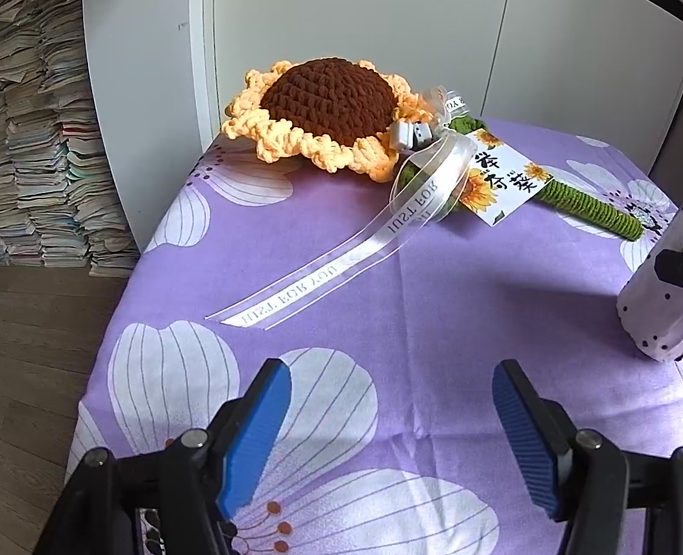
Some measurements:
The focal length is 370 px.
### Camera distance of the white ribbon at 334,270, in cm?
About 24.3 centimeters.

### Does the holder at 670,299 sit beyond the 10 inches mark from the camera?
No

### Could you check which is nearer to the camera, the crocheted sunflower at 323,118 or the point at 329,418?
The point at 329,418, I think.

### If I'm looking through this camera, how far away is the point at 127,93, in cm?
Roughly 54.9 centimeters.

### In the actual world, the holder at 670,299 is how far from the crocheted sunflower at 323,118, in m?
Straight line: 0.296 meters.

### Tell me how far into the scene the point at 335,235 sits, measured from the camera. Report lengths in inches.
It's roughly 10.5 inches from the lens.

